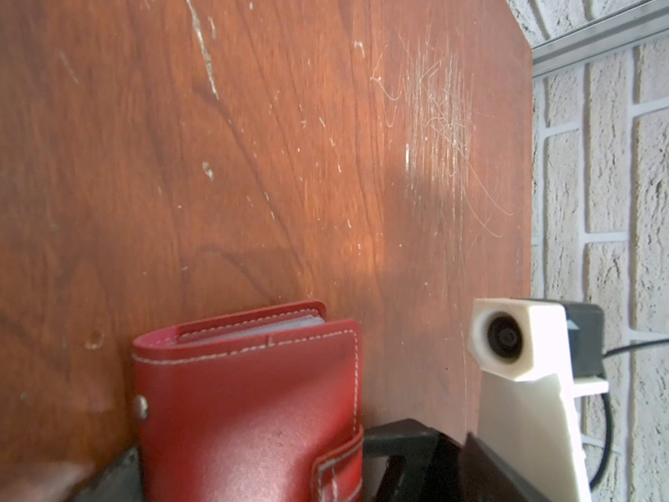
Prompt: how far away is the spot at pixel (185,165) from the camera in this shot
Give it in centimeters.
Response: ~10.4 cm.

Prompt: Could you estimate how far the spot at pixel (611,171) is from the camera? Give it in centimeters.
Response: ~47.0 cm.

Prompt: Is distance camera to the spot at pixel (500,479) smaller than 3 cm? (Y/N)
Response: N.

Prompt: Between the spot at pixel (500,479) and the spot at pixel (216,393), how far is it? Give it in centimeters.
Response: ~7.3 cm.

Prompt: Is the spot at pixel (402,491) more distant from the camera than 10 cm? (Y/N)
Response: Y.

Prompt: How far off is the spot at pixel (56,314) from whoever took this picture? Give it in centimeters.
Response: ~7.5 cm.

